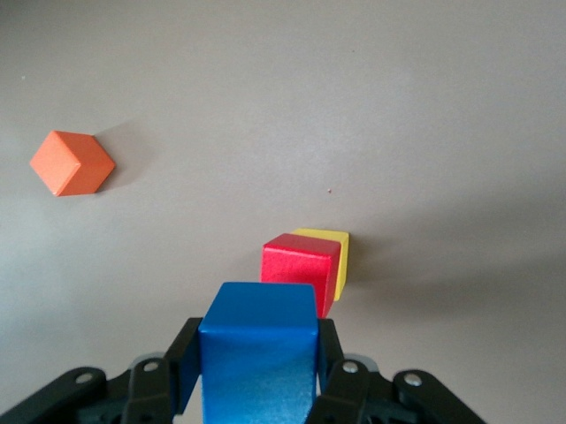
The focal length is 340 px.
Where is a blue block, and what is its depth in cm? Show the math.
Position in the image: (258, 330)
Edge pixels: (201, 353), (315, 353)
Size in the image = 315 - 201 = 114 px
True size ≈ 4.7 cm
Depth = focal length · true size / size in the image = 340 · 4.7 / 114 = 14.0 cm
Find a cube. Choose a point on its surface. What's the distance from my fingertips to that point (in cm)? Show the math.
Where the fingertips would meet: at (262, 337), depth ≈ 16.4 cm
Cube: at (72, 162), depth ≈ 33.8 cm
Forward = object depth - fingertip depth = 33.8 - 16.4 = 17.4 cm
Right of the fingertips ≈ -20.2 cm
Down from the fingertips ≈ -11.0 cm
Straight-line distance = √(forward² + right² + down²) = √(17.4² + (-20.2)² + (-11.0)²) = 28.8 cm
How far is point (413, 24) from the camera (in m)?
0.282
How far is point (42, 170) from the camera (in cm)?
35.4
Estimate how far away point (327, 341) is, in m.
0.133
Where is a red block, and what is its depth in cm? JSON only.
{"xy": [294, 258], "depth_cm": 22.3}
